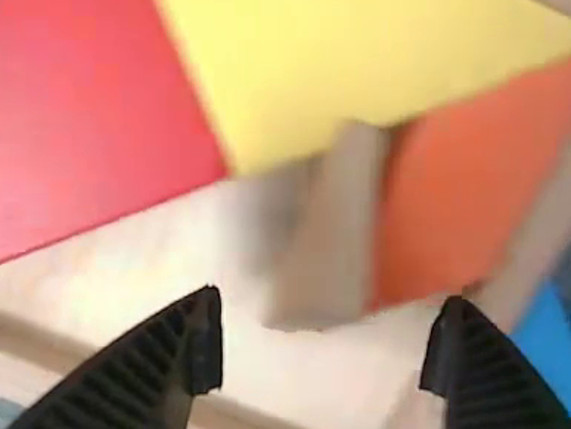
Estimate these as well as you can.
the yellow triangle at (306, 15) camera range (cm)	12
3D distance between the yellow triangle at (306, 15) and the red triangle at (71, 133) (cm)	5
further back: the spot at (164, 406) or the spot at (343, 126)	spot at (343, 126)
more remote of the spot at (374, 367) and the red triangle at (71, 133)	spot at (374, 367)
